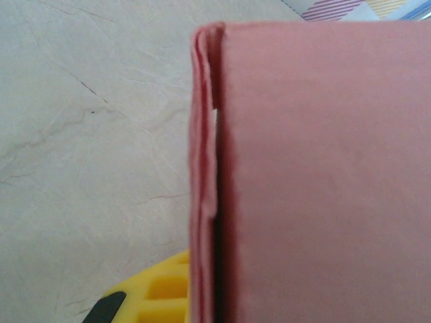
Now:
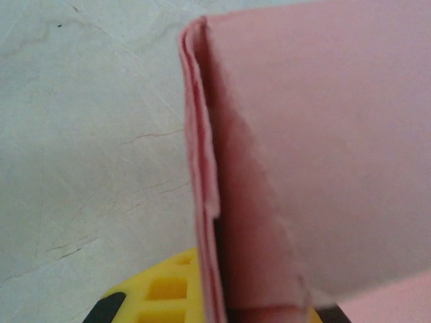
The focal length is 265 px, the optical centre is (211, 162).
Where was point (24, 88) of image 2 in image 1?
[62, 158]
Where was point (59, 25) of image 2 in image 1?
[92, 112]
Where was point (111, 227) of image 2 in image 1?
hidden
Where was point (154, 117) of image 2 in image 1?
[165, 181]
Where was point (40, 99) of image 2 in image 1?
[73, 166]
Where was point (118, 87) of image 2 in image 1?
[135, 157]
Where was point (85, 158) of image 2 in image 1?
[106, 216]
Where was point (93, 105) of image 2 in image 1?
[115, 171]
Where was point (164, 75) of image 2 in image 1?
[172, 147]
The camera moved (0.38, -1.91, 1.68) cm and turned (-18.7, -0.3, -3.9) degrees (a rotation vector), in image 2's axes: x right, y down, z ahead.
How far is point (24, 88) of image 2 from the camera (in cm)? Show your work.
In image 1: (62, 158)
Lens distortion: small
With the camera's turn undone = (62, 158) rotated by (18.7, 0.3, 3.9) degrees = (58, 57)
Disparity in x = 58 - 24 = 34 px
Pixels from centre = 58 - 211 = -153 px
Depth = (focal length * move right - pixels from centre * move ahead) / disparity = (265 * 0.38 - (-153) * 1.68) / 34 = (100.7 - (-257.04)) / 34 = 357.74 / 34 = 10.5 cm
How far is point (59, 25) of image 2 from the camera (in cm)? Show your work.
In image 1: (92, 112)
Lens distortion: small
With the camera's turn undone = (92, 112) rotated by (18.7, 0.3, 3.9) degrees = (85, 3)
Disparity in x = 85 - 59 = 26 px
Pixels from centre = 85 - 211 = -126 px
Depth = (focal length * move right - pixels from centre * move ahead) / disparity = (265 * 0.38 - (-126) * 1.68) / 26 = (100.7 - (-211.68)) / 26 = 312.38 / 26 = 12.0 cm
